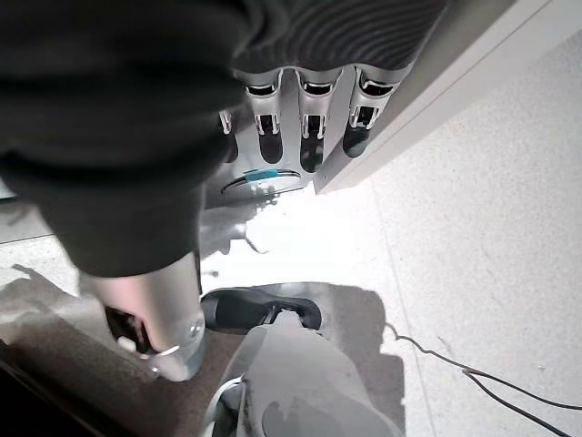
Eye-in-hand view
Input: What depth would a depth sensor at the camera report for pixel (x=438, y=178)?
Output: 558 millimeters
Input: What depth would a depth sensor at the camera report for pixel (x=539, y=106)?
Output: 602 millimeters
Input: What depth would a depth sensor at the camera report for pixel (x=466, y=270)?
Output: 536 millimeters
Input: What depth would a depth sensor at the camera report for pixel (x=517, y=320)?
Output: 531 millimeters
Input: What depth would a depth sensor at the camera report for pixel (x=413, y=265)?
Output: 531 millimeters
